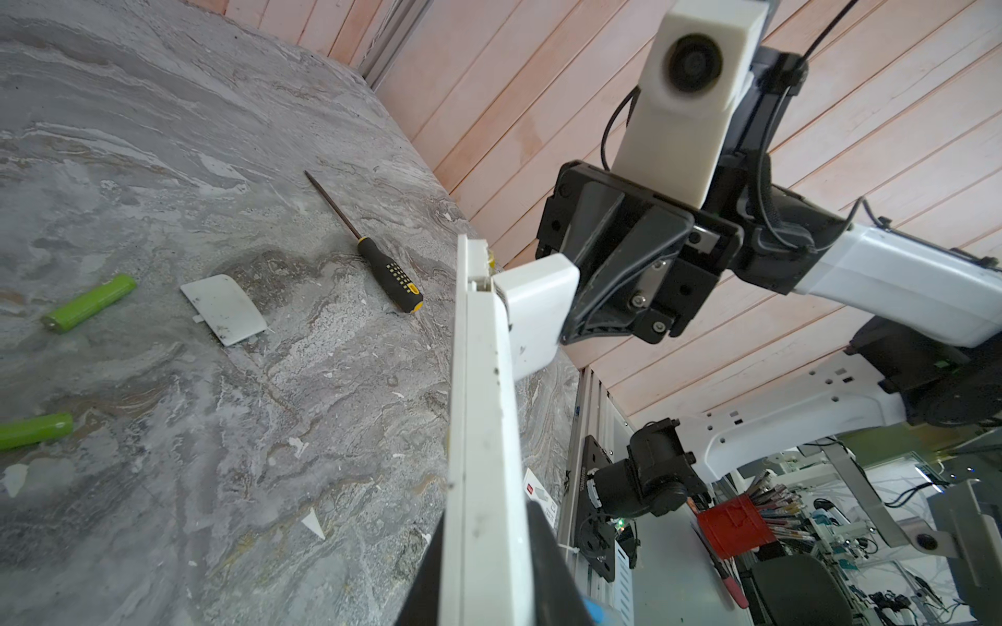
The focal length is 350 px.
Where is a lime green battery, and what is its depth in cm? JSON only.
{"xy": [102, 296], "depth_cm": 19.7}
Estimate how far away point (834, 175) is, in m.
0.563
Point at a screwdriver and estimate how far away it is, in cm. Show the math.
Location: (394, 281)
Edge pixels: (310, 174), (417, 310)
Apparent size = sqrt((417 - 310)**2 + (310 - 174)**2) = 173 px
Physical size ~ 19.0 cm
Distance = focal length * physical size / apparent size = 350 * 19.0 / 173 = 38.4 cm
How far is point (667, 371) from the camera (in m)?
0.743
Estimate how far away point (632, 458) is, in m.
0.473
